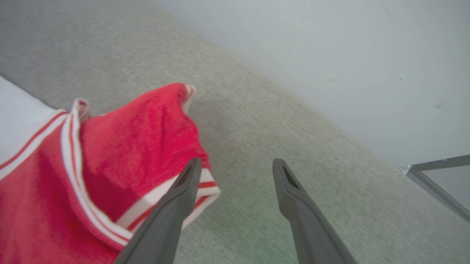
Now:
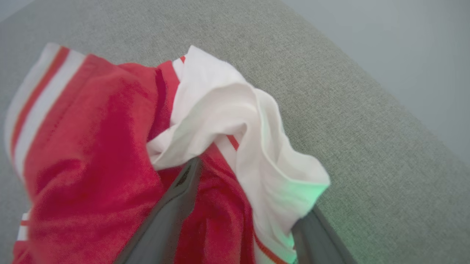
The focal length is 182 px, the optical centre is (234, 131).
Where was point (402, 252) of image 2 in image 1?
[211, 153]
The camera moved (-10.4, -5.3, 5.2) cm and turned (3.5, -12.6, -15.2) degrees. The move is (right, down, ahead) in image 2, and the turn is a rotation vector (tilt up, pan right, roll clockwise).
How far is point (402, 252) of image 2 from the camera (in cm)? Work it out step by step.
In image 1: (211, 153)
Lens distortion: too large to triangulate
Estimated depth ~ 11.6 cm
